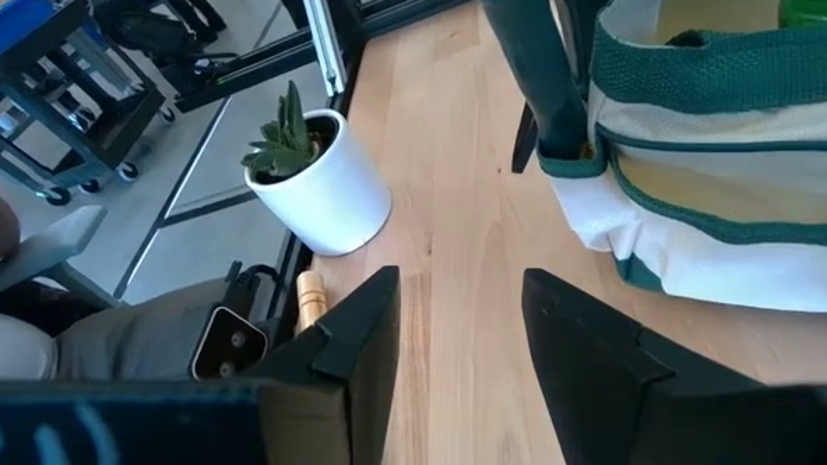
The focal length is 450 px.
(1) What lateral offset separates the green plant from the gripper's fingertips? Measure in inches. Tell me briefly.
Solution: Just about 3.7 in to the left.
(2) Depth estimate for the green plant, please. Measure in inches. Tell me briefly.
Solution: Depth: 11.0 in.
